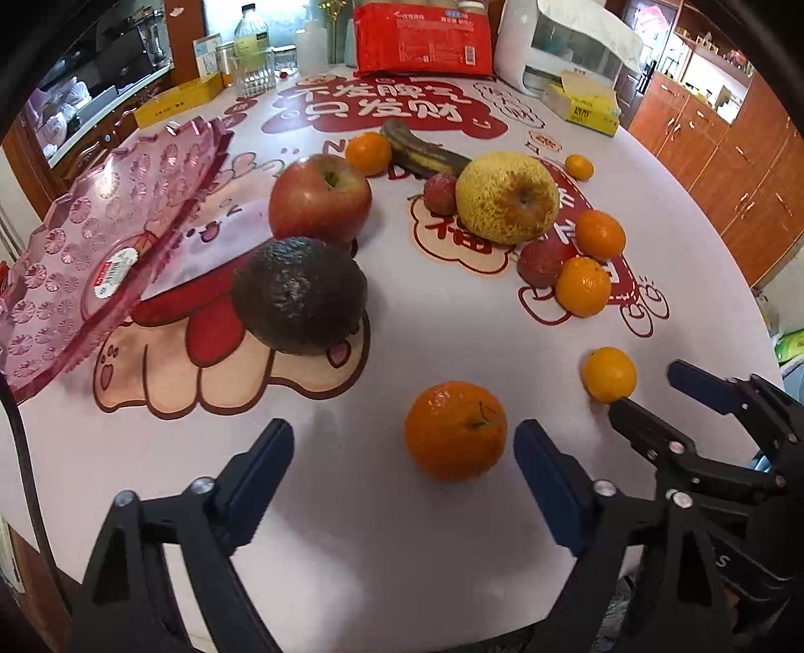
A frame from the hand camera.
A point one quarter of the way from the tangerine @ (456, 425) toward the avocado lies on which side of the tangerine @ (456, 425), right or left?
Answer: Left.
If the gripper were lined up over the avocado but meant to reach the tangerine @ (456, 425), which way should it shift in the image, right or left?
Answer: Right.
